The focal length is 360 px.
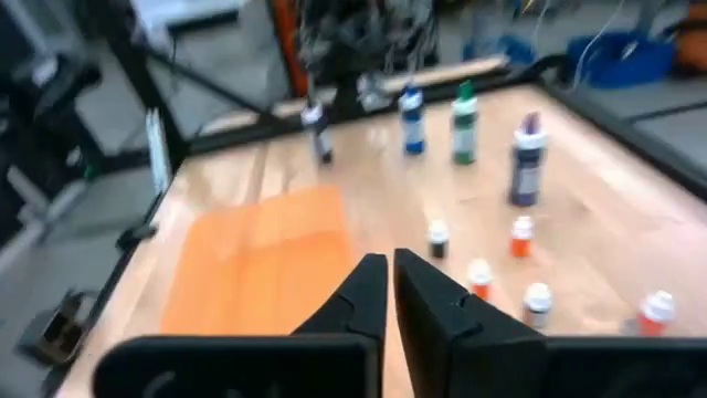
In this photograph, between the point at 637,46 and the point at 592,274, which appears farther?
the point at 637,46

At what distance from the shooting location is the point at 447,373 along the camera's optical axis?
63mm

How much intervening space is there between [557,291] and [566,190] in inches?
6.51

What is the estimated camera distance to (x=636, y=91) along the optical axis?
2151 mm

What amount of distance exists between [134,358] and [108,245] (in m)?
2.367

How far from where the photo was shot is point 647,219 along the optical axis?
0.391 m

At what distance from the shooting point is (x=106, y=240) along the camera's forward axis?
2004 millimetres

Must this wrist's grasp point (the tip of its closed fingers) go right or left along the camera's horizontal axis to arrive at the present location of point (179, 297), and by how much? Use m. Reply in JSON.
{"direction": "left", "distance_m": 0.191}

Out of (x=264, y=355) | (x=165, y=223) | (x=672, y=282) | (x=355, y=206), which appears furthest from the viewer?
(x=165, y=223)

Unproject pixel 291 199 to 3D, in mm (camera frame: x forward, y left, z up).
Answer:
(444, 81, 2)

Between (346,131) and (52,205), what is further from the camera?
(52,205)

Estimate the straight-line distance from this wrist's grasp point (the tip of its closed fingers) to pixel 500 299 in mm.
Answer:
282

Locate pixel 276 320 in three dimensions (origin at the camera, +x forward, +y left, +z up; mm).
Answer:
(373, 84, -125)

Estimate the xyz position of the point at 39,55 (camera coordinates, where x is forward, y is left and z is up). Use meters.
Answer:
(0.699, 0.628, 0.288)

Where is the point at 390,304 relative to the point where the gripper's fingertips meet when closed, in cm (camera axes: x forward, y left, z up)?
(25.4, -2.4, -8.7)

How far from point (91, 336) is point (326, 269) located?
280 mm

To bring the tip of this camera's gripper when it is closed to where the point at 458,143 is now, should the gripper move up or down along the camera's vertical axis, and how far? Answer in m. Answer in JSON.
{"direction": "up", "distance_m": 0.102}

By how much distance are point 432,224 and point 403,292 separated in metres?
0.325

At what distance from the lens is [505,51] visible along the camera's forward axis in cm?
264.2

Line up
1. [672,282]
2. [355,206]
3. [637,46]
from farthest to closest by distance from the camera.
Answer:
[637,46] > [355,206] > [672,282]

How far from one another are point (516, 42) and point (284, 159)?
2.564 meters

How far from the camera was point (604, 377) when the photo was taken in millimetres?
36

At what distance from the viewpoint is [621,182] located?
1.457ft

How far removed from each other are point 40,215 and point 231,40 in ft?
6.297

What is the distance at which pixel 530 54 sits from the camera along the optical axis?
8.010 ft

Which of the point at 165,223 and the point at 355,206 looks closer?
the point at 355,206

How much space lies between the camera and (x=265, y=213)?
1.480 ft
